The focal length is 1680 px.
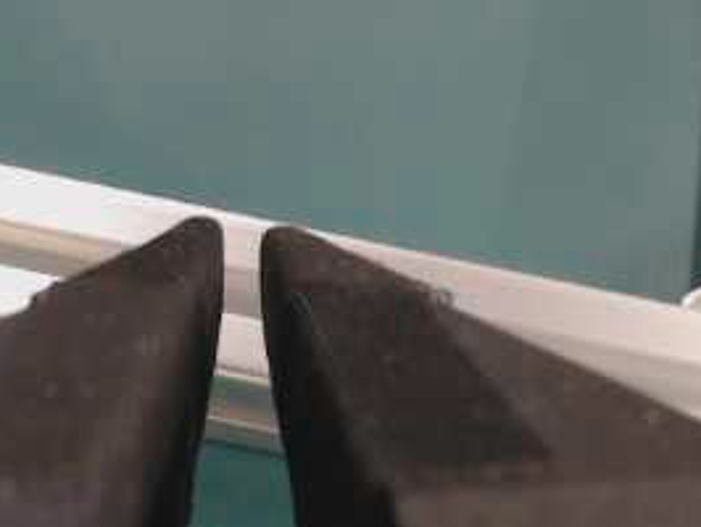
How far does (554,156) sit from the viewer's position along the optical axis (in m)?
0.325

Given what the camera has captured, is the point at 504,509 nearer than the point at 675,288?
Yes

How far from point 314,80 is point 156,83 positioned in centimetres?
3.1

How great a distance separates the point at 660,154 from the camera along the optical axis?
1.080 ft

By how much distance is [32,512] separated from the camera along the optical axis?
7.7 cm

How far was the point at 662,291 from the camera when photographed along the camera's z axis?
1.034ft

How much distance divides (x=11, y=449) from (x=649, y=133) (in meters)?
0.259

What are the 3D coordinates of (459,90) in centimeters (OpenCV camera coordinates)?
(2.1, -3.4, 32.9)

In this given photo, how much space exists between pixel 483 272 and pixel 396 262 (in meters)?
0.014

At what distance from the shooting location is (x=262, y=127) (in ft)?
1.047

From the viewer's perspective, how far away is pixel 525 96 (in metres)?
0.331

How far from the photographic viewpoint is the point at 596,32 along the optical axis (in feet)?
1.117

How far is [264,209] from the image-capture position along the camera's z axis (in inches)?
12.24

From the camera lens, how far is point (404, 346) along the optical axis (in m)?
0.110

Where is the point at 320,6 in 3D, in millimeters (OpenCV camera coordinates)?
(-6, -51, 334)

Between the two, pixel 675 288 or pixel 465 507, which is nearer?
pixel 465 507

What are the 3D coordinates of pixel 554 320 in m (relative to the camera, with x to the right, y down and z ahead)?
(0.033, 0.009, 0.278)

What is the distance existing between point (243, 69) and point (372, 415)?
0.771 ft

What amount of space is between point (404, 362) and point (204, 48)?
0.227 m

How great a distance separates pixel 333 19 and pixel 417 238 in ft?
0.166

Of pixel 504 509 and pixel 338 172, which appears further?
pixel 338 172
